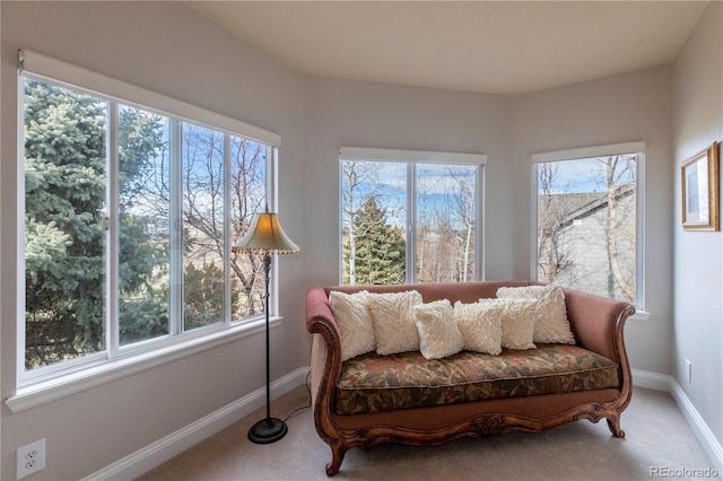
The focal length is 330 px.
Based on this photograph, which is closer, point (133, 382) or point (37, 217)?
point (37, 217)

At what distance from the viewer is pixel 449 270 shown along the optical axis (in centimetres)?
318

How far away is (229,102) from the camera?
2.24 metres

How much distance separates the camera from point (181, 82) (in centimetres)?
195

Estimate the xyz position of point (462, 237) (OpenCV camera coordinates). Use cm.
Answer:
(99, -3, 322)

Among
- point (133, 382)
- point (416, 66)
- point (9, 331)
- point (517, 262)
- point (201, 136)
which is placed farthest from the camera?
point (517, 262)

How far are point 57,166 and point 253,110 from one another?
1.26m

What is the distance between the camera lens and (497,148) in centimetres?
327

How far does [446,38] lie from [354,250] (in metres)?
1.79

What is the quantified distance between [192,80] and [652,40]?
3.13m

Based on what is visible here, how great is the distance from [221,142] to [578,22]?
247 centimetres

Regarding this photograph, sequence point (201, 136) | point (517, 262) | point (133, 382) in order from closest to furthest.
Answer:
1. point (133, 382)
2. point (201, 136)
3. point (517, 262)

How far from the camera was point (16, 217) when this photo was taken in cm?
134

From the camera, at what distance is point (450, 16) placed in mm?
2049

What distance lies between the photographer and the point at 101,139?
1644 millimetres

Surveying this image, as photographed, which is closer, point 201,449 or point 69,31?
point 69,31

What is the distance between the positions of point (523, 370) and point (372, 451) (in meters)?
0.99

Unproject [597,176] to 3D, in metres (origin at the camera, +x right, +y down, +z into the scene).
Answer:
(2.14, -0.58, 2.97)

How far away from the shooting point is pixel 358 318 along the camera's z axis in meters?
2.12

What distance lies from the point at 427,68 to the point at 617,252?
2.30m

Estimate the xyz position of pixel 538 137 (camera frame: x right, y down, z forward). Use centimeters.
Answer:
(172, -101, 319)

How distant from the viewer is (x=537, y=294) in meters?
2.47
